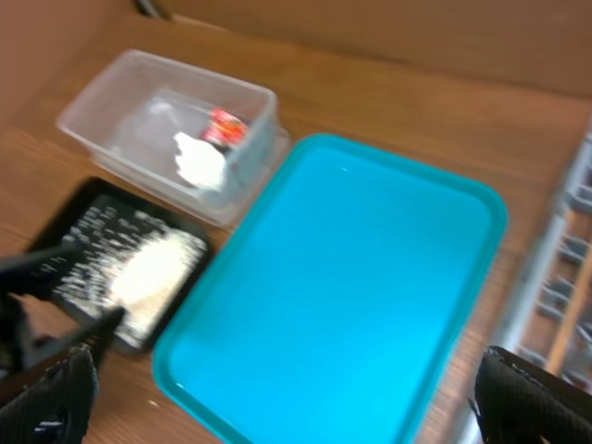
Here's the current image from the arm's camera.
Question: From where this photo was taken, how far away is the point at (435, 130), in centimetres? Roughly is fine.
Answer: 58 cm

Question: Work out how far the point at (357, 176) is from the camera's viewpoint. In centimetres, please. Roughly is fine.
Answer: 57 cm

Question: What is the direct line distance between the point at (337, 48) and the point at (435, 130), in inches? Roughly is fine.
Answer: 10 in

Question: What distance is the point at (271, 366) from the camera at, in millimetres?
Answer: 467 mm

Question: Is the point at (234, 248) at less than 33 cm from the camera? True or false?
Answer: false

